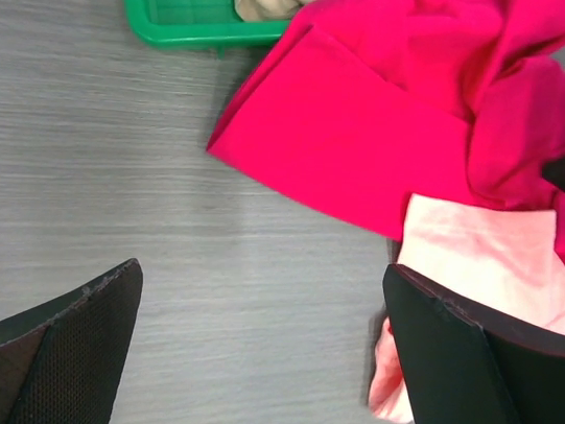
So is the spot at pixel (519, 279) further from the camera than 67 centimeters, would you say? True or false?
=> false
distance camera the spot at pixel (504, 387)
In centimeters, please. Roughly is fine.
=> 8 centimeters
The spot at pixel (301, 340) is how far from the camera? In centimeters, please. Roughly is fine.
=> 36 centimeters
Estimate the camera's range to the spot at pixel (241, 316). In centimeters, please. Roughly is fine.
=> 34 centimeters
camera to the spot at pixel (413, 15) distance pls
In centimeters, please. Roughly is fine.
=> 31 centimeters
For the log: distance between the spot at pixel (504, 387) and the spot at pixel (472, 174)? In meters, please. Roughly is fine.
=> 0.35 meters
